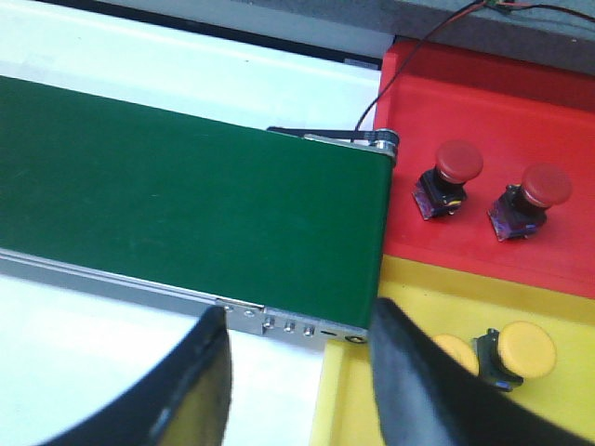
If someone viewed this photo upside down, would the yellow button at (x=525, y=347) look higher than the red button at (x=459, y=160) to them?
Yes.
Discarding the one that sits lower in the picture, which of the yellow button at (x=525, y=347) or the red button at (x=459, y=160) is kept?
The red button.
The yellow button at (x=525, y=347) should sit in the middle of the final image. Trimming is not allowed, only adding canvas: which side, right or left?
Right.
